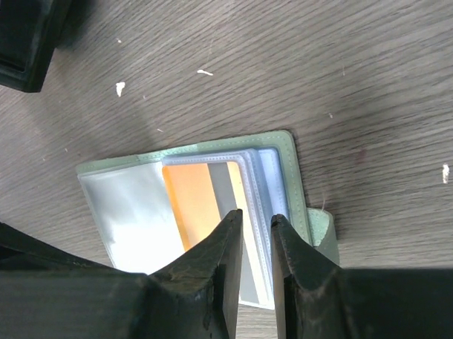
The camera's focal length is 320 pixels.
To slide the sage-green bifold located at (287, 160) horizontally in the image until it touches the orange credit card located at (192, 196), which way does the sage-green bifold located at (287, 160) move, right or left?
Left
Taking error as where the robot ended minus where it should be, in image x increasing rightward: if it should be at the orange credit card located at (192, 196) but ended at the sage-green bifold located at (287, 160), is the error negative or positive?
Positive
